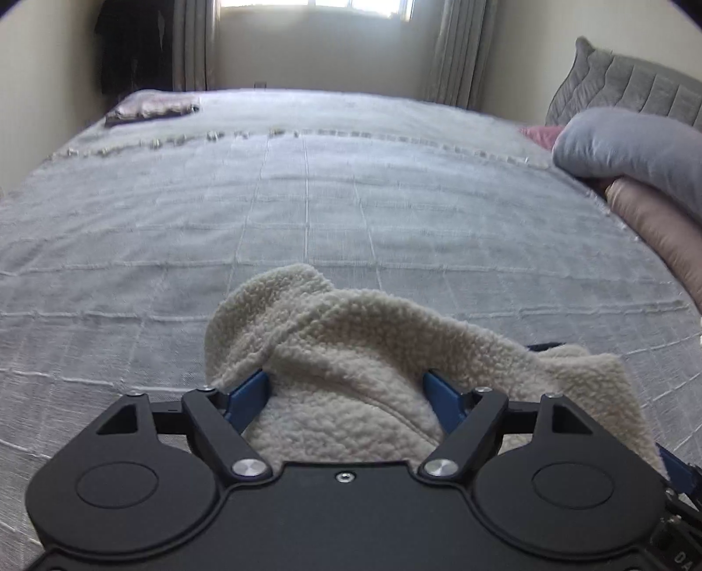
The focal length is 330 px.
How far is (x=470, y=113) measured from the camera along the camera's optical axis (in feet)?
3.896

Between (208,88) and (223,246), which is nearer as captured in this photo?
(223,246)

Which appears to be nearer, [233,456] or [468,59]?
[233,456]

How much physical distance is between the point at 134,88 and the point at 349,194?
6.388 feet

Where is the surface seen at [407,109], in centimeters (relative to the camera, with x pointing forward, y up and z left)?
(99.7, 65.9, -22.3)

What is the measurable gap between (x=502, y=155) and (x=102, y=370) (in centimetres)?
91.3

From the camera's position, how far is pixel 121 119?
670mm

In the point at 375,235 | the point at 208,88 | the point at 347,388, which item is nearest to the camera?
the point at 347,388

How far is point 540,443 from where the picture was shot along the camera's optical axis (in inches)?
2.41

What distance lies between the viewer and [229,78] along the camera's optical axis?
66.95 inches

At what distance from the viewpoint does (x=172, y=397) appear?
0.193 m

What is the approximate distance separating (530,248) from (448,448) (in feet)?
1.363

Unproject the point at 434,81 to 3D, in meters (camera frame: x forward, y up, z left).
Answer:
(1.775, 1.434, -0.604)

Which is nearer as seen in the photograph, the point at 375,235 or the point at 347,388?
the point at 347,388

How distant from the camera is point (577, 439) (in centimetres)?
5.9

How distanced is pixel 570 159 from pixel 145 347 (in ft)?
3.569

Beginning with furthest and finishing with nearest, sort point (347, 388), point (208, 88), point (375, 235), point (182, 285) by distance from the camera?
point (208, 88) > point (375, 235) > point (182, 285) > point (347, 388)

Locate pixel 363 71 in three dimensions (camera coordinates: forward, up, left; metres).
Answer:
(1.812, 1.514, -0.132)

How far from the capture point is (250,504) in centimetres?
4.9

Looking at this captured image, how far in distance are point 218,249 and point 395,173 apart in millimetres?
332

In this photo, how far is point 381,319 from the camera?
0.432 ft

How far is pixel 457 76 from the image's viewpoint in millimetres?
1751

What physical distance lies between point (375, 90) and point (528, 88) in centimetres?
103.7
